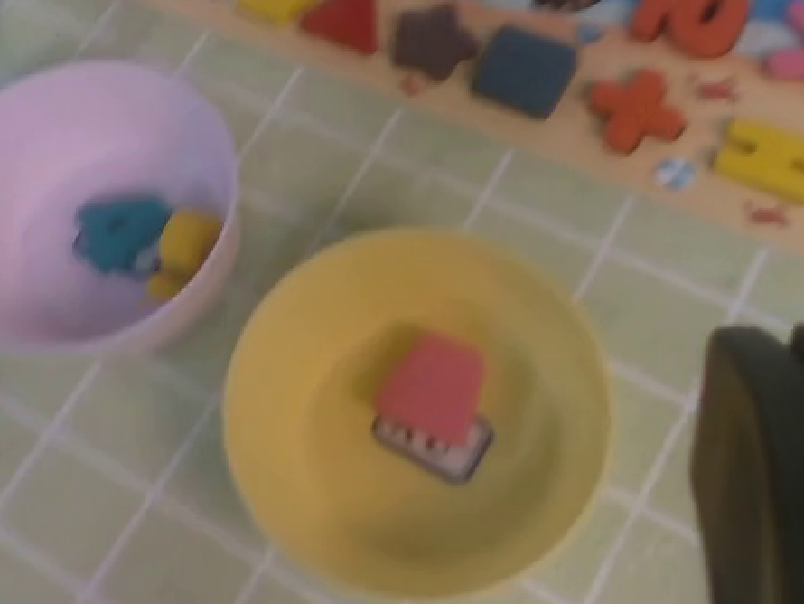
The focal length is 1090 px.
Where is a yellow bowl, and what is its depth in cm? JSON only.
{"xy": [322, 368], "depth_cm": 38.6}
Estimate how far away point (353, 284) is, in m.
0.372
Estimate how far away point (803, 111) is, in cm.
39.7
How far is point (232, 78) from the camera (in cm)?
45.9
